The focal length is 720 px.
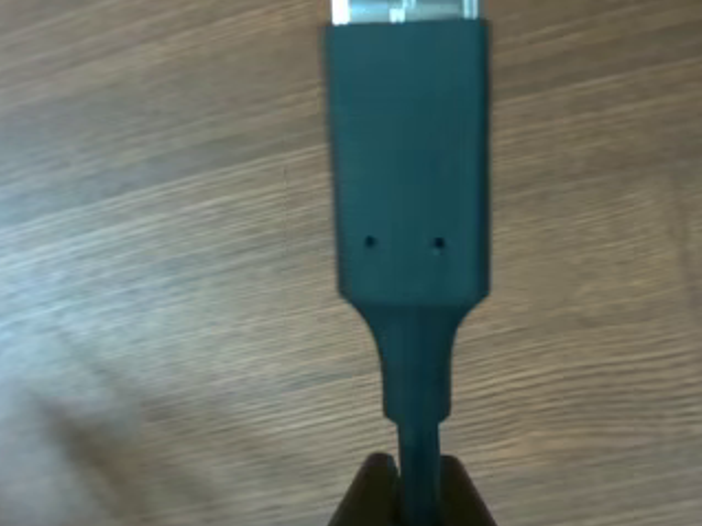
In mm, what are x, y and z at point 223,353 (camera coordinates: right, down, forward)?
(-53, 38, 313)

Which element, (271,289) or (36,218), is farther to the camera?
(36,218)

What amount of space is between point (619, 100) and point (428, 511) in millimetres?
241

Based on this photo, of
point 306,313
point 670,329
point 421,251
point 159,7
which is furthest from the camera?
point 159,7

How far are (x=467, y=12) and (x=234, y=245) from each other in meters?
0.25

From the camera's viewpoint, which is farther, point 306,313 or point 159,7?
point 159,7

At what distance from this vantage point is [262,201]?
0.31m

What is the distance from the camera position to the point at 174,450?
0.32m

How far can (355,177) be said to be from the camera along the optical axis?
3.11 inches

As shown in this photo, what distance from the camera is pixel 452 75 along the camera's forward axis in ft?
0.24

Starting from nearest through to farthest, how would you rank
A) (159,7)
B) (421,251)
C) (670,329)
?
(421,251), (670,329), (159,7)

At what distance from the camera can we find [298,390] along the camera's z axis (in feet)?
1.00

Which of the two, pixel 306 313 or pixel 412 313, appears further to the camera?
pixel 306 313

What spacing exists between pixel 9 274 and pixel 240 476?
0.459ft

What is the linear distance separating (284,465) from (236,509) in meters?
0.03

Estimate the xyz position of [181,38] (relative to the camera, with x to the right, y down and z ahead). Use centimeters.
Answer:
(-7.6, -10.2, 32.5)

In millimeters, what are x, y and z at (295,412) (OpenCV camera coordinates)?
(-22, 62, 304)

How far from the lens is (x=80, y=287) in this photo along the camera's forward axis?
329 mm

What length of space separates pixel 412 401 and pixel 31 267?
0.29m

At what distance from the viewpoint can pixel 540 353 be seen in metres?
0.28

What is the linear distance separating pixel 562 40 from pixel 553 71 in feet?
0.04

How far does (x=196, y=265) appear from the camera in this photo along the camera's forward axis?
317 millimetres

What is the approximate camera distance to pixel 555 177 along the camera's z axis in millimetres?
286
